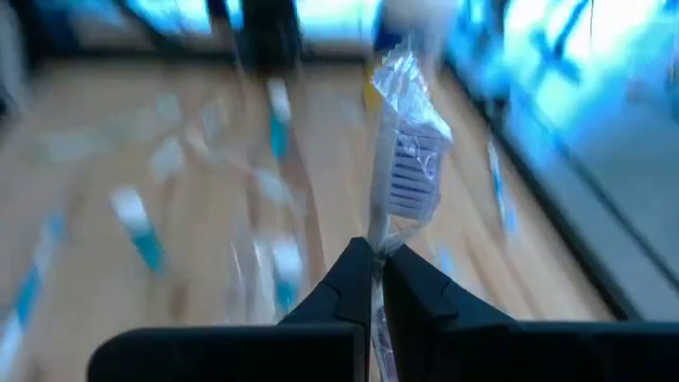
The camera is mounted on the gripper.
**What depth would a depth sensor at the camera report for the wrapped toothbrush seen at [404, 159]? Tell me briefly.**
Roughly 87 mm.

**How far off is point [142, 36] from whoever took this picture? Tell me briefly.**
610 mm or so.

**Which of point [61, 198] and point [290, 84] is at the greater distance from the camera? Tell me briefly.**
Looks like point [290, 84].

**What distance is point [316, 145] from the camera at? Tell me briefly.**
Its depth is about 516 mm.

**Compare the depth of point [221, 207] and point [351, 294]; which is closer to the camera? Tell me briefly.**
It's point [351, 294].

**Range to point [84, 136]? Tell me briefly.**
About 466 mm.

